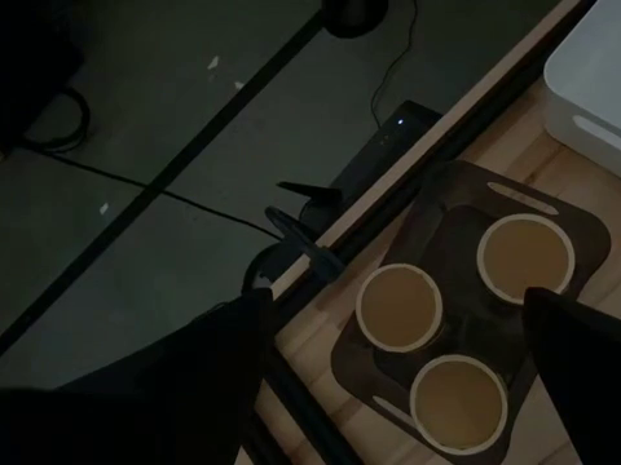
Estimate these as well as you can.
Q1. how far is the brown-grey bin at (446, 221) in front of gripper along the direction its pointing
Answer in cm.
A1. 27.6 cm

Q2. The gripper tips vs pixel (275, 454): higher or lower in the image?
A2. higher

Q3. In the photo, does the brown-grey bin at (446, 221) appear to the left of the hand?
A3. no

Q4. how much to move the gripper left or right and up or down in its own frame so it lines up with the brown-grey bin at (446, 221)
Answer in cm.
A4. right: 6.5 cm, down: 6.5 cm

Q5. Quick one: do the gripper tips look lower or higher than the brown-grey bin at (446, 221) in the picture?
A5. lower

